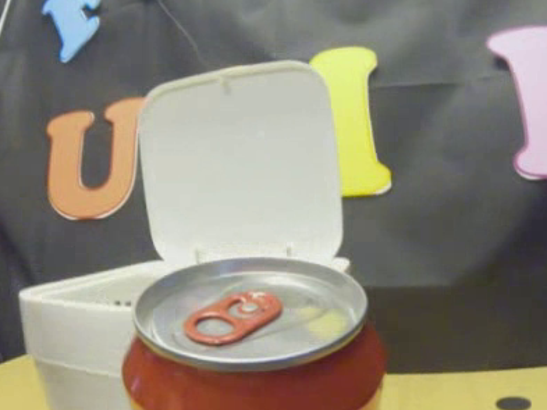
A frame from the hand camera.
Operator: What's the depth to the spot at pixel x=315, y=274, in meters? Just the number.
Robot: 0.116
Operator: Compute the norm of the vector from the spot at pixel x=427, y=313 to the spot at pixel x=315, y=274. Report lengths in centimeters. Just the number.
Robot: 65.7
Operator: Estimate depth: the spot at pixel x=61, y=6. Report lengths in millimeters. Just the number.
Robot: 1076
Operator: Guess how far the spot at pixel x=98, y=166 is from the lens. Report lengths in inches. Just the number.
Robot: 38.0
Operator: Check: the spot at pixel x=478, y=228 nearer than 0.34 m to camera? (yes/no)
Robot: no
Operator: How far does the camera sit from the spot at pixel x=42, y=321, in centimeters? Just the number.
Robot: 23.8
